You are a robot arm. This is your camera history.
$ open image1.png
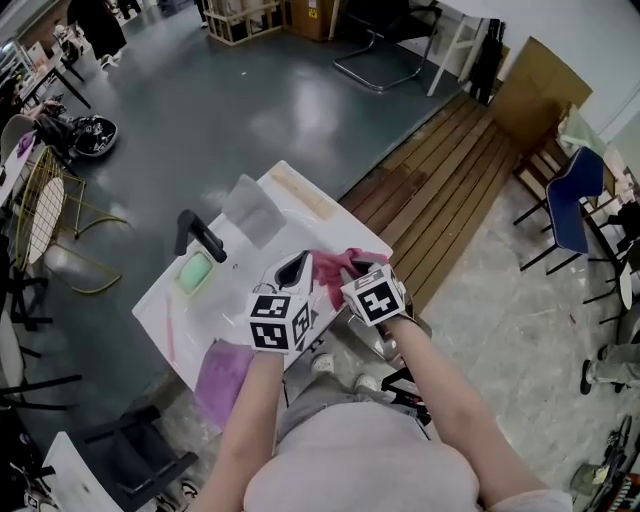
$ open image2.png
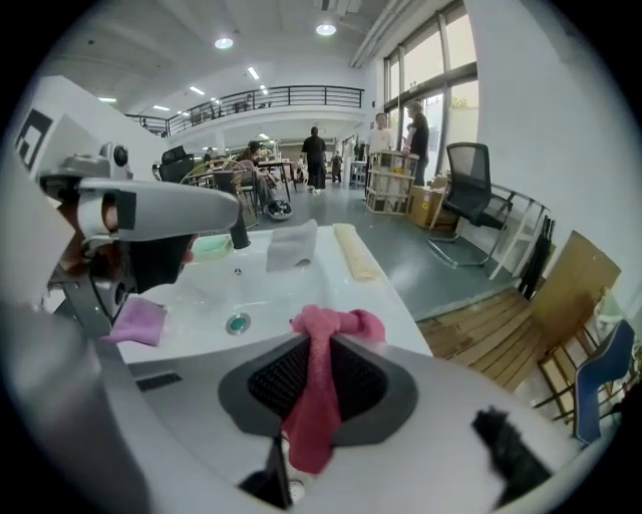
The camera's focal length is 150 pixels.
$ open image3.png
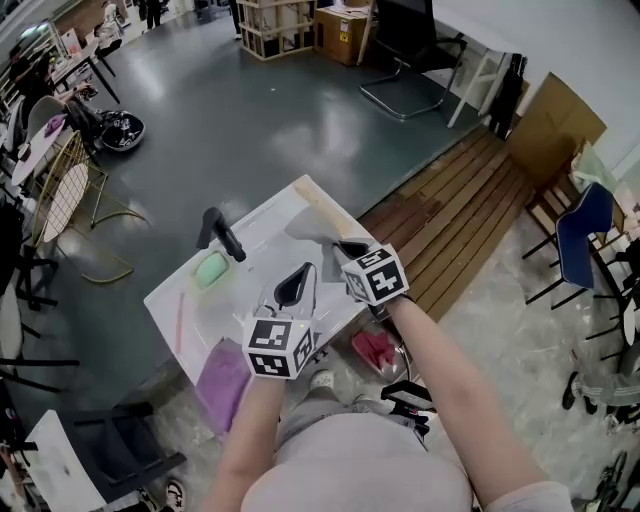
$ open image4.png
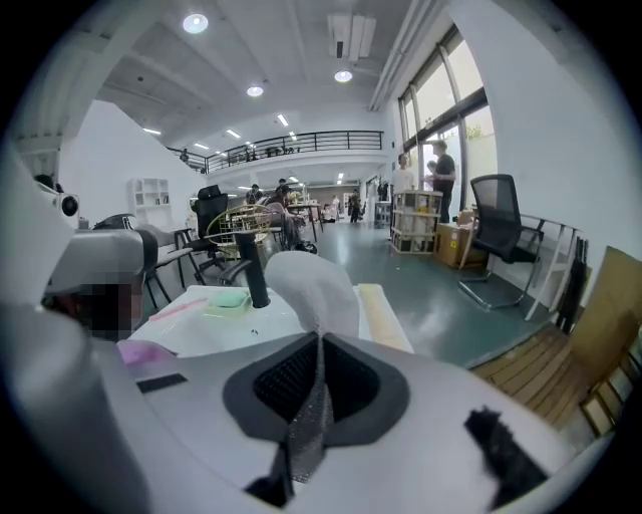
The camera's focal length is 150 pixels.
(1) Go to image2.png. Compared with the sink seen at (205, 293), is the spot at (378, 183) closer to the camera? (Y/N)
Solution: N
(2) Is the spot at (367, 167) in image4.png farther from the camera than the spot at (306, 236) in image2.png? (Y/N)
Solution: Y
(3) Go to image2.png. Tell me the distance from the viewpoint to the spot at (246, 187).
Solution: approx. 1.571 metres
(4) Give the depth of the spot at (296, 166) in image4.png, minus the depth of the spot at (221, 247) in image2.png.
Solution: 4.595 metres
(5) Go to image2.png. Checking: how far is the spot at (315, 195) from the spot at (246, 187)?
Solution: approx. 1.768 metres
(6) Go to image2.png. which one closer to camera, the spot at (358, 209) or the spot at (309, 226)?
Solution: the spot at (309, 226)
